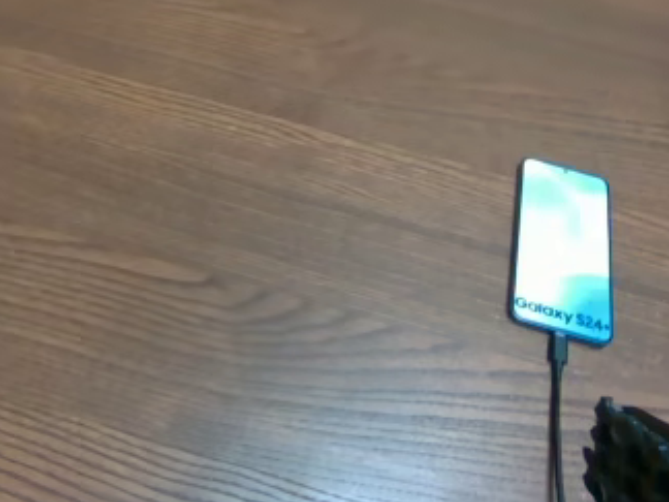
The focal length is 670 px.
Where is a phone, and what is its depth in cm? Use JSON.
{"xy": [560, 279], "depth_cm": 50.7}
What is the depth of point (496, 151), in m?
0.584
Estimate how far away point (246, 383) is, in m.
0.440
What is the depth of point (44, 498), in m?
0.387
